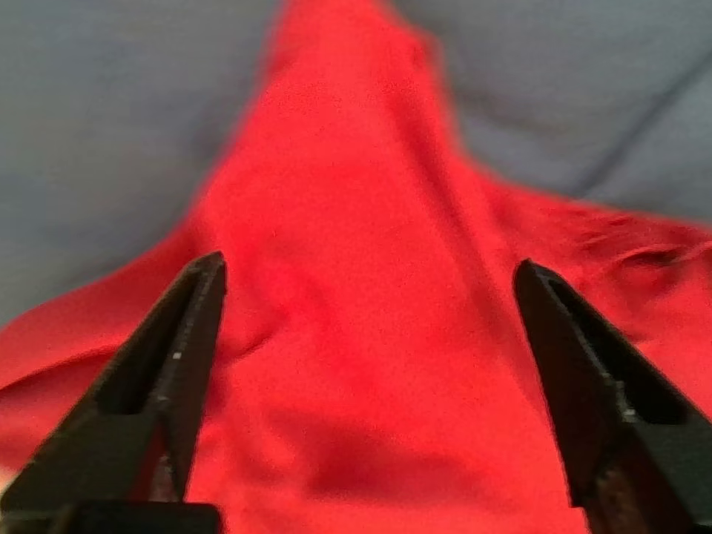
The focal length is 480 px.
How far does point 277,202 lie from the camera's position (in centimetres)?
17.8

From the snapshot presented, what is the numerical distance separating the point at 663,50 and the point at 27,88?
25.4 cm

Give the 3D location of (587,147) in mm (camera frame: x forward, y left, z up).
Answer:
(181, -85, 44)

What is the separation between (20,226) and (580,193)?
0.238 meters

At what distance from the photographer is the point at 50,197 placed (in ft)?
0.669

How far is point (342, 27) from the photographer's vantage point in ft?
0.580

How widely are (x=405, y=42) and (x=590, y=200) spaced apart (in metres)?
0.091

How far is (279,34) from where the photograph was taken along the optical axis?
18.6 cm

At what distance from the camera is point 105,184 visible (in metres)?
0.199

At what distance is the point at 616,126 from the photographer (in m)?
0.179

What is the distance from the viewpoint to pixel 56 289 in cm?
21.0

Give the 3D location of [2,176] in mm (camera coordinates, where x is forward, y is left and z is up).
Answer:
(206, 160, 41)

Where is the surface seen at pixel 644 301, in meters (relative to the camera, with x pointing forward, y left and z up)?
(0.176, -0.104, -0.012)

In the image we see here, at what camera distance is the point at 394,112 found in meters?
0.178

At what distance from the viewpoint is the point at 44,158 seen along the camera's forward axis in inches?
7.93

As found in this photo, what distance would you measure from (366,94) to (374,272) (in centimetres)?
6.6

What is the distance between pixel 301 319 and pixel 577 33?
0.148 meters

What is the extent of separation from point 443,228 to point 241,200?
77mm
